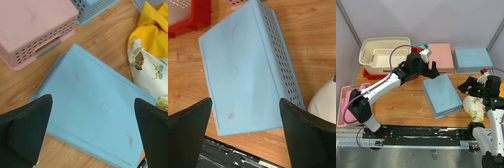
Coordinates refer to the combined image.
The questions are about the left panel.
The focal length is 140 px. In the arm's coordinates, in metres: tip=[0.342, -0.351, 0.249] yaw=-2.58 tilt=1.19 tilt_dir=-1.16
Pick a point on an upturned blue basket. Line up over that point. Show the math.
Upturned blue basket: at (95, 102)
Going straight down, the gripper lands at: (66, 110)
Gap right in the image: about 0.062 m
Gap up in the image: about 0.021 m
Image right, in the arm's axes = (cos(yaw), sin(yaw)) = (cos(-2.58), sin(-2.58)) = (-0.846, -0.533)
Image up, in the arm's axes = (-sin(yaw), cos(yaw)) = (0.533, -0.846)
Move = gap right * image right + gap up * image up = 0.062 * (-0.846, -0.533) + 0.021 * (0.533, -0.846) = (-0.041, -0.051) m
New position = tip + move = (0.342, -0.351) + (-0.041, -0.051) = (0.301, -0.402) m
Length of the move = sqrt((-0.041)^2 + (-0.051)^2) = 0.065 m
Lined up to begin with (within 0.02 m)? 0.065 >= 0.02, so no
